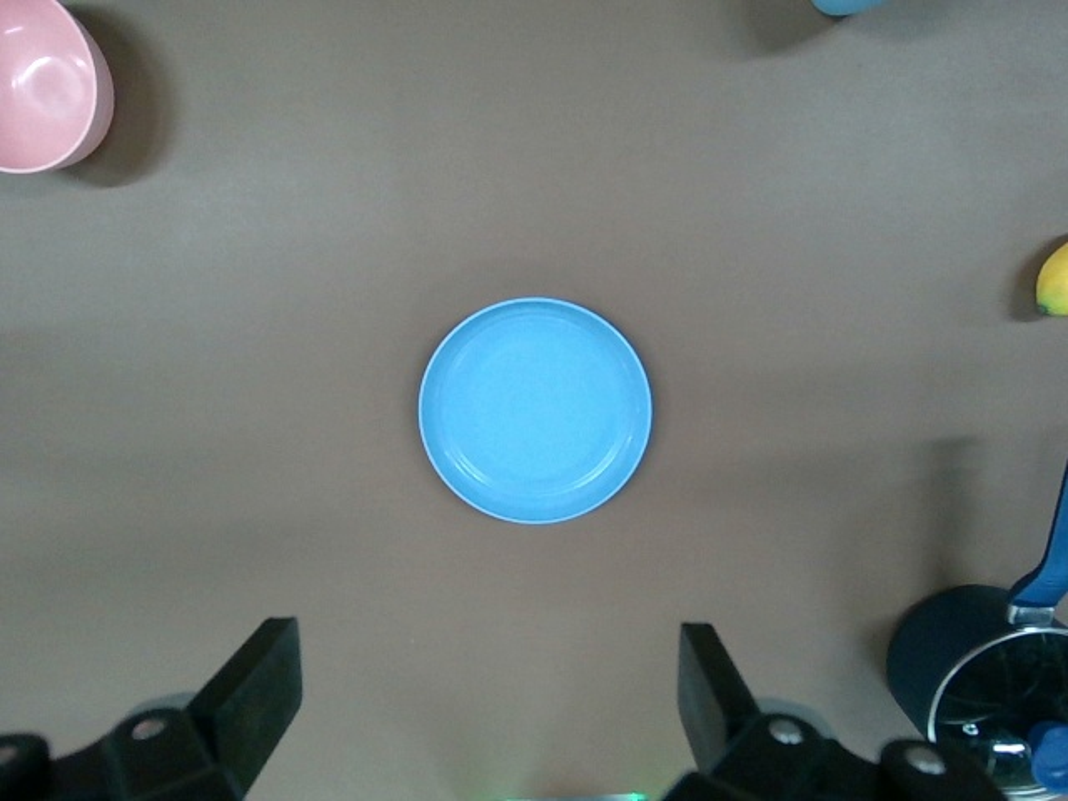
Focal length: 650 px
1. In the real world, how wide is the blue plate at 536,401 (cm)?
around 19.8 centimetres
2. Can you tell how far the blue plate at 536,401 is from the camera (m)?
around 0.568 metres
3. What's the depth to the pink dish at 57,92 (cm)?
around 52.3 centimetres
